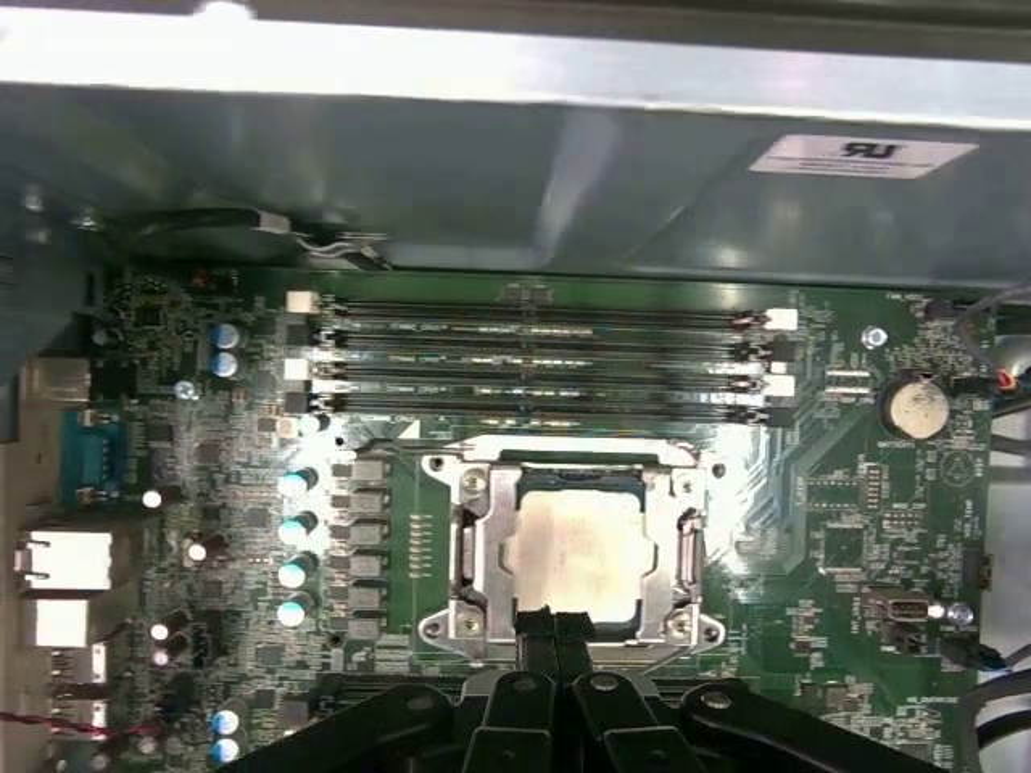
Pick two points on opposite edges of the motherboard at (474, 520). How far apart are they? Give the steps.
Physical size ~ 30.5 cm
Opposite edges: (59, 516), (982, 525)
Size in the image = sqrt((982 - 59)**2 + (525 - 516)**2) = 923 px
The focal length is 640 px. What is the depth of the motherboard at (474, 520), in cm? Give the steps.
Distance from the camera = focal length * physical size / size in the image = 640 * 30.5 / 923 = 21.1 cm
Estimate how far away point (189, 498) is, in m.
0.211
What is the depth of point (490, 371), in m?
0.213
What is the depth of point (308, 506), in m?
0.213
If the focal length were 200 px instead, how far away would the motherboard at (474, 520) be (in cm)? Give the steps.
Distance from the camera = focal length * physical size / size in the image = 200 * 30.5 / 923 = 6.6 cm
